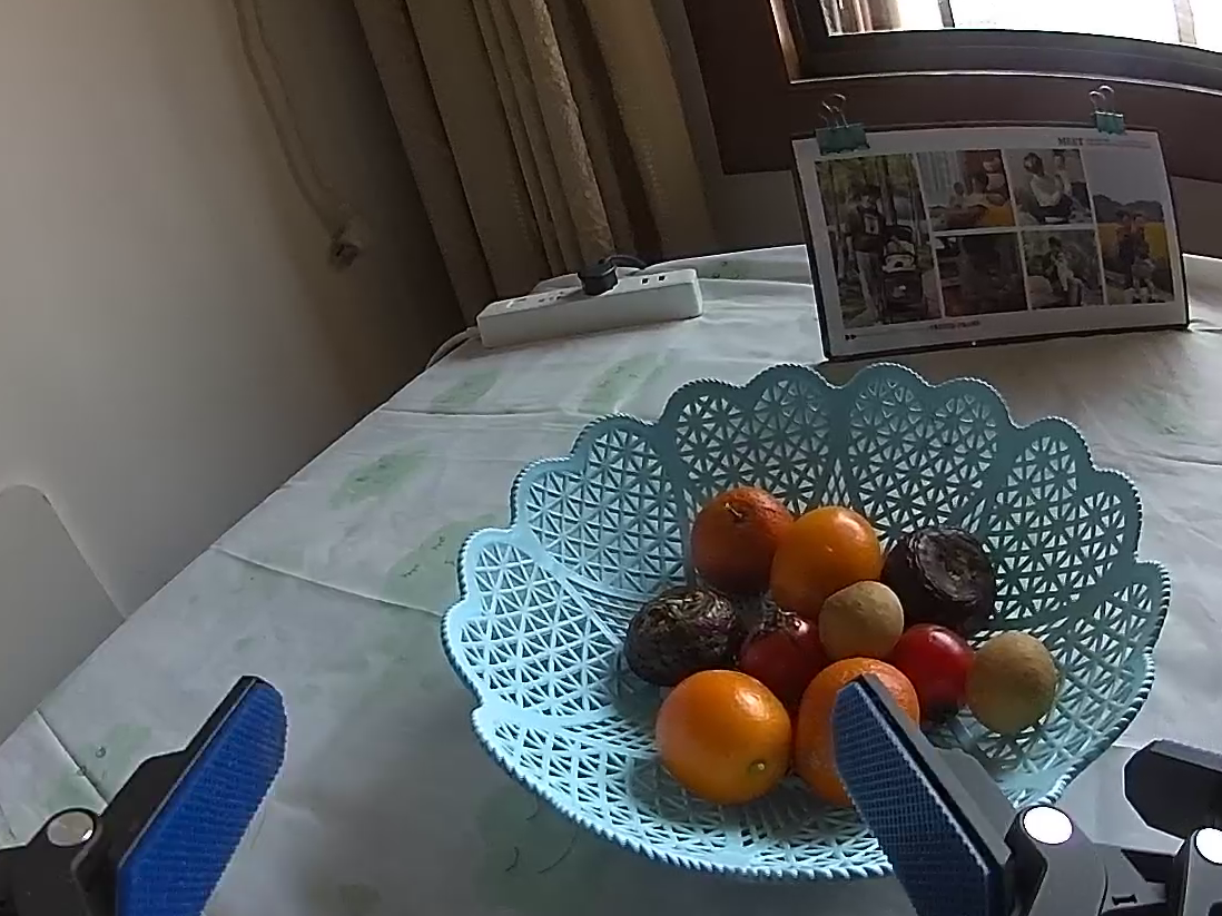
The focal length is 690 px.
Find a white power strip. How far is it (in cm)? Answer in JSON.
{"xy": [649, 297], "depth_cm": 52.5}
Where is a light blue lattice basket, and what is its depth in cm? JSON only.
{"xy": [593, 539], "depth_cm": 25.9}
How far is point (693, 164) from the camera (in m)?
0.792
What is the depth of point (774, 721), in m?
0.162
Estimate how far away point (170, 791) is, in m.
0.074
